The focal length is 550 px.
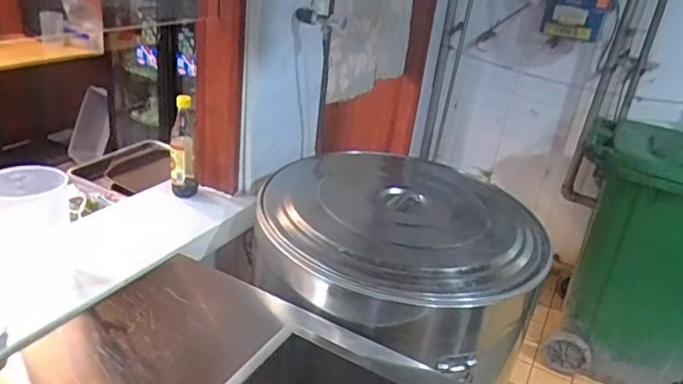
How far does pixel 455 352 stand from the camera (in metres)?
1.04

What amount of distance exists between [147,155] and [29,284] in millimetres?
1016

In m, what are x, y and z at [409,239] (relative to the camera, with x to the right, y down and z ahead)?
(0.137, 0.096, 1.104)

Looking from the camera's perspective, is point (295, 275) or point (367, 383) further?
point (295, 275)

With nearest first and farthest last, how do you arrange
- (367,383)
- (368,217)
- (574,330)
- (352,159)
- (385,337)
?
1. (367,383)
2. (385,337)
3. (368,217)
4. (352,159)
5. (574,330)

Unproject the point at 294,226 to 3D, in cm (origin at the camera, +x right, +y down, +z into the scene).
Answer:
(-9.4, 7.0, 110.1)

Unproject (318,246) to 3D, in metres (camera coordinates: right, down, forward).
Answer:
(-0.045, 0.105, 1.057)

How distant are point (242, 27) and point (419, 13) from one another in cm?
83.1

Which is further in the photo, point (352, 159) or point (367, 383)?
point (352, 159)

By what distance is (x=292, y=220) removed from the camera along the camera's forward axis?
1120 mm

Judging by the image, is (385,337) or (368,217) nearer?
(385,337)

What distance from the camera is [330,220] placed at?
1.11 m

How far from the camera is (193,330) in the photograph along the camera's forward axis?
96.3 cm

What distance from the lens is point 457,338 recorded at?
1.03 m

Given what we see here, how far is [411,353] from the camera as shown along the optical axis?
1.04m

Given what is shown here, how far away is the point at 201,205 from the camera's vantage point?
1.36 metres

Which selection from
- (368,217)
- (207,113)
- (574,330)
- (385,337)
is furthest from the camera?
(574,330)

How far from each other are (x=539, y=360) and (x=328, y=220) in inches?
61.22

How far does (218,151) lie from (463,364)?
0.75 meters

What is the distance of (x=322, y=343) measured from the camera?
0.94 metres

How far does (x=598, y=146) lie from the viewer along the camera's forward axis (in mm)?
2120

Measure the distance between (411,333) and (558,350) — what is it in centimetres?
149.9

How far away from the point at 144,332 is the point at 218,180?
521mm
